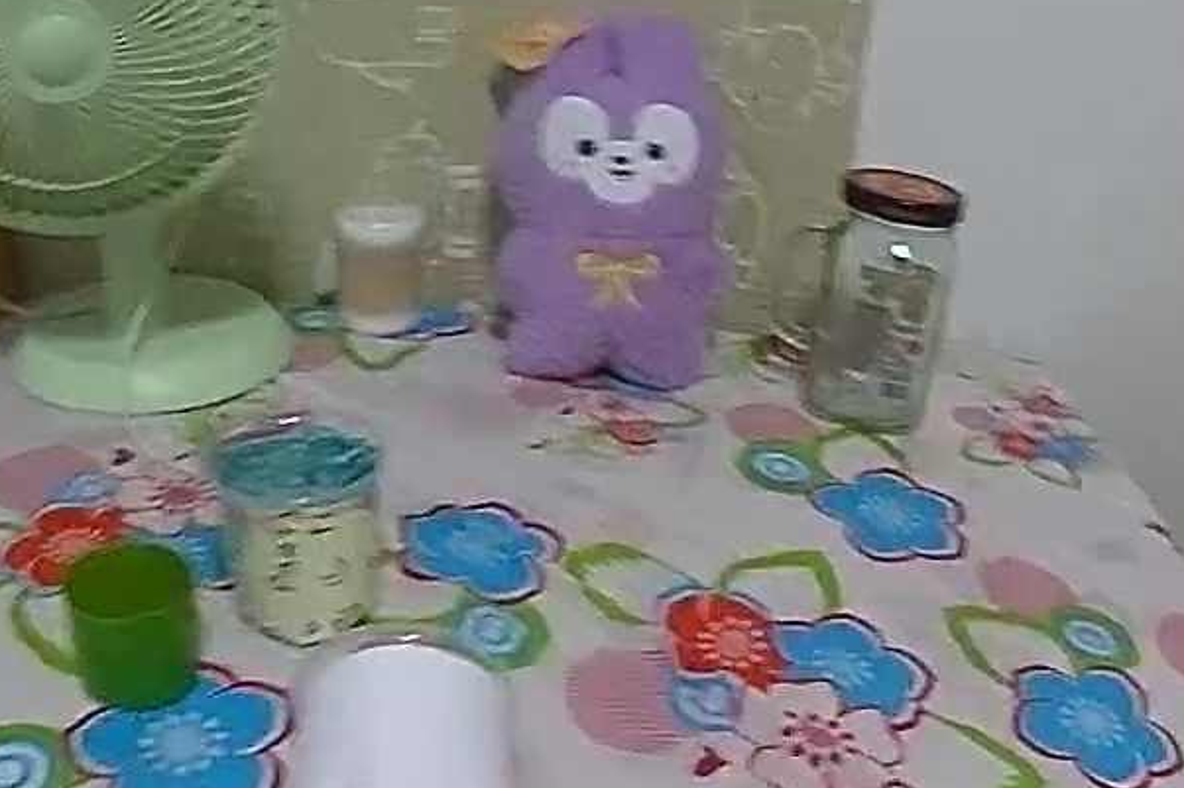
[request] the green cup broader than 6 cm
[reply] no
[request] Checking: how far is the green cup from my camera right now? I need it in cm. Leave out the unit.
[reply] 46.4
